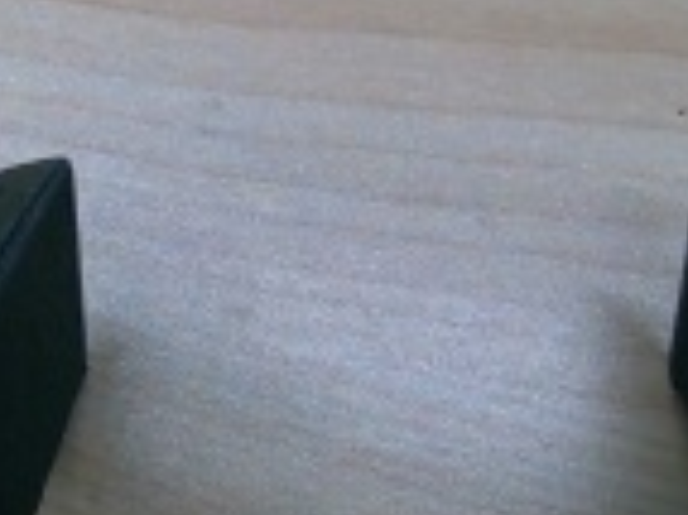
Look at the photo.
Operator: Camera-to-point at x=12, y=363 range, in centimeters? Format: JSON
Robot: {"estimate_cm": 7.4}
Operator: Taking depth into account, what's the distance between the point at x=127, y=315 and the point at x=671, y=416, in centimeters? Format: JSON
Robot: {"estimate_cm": 5.6}
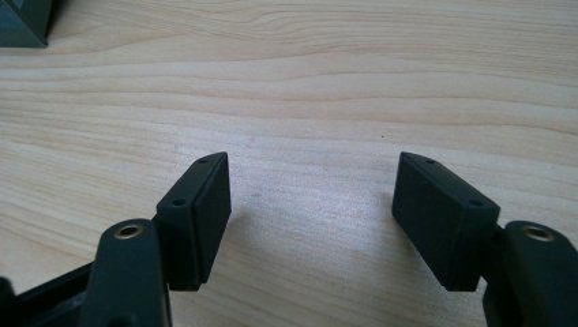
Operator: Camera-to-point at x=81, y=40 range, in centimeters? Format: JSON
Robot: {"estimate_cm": 16.8}
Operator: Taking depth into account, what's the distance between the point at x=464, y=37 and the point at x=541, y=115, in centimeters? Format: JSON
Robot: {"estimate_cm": 5.4}
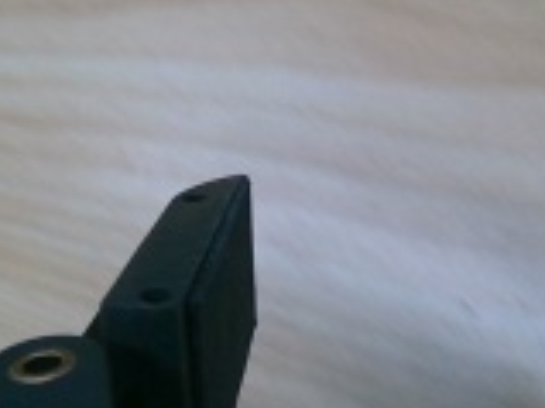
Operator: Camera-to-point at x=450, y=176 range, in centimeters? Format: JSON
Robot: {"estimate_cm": 14.1}
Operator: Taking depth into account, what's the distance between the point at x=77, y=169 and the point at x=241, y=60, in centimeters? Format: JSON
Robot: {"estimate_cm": 4.1}
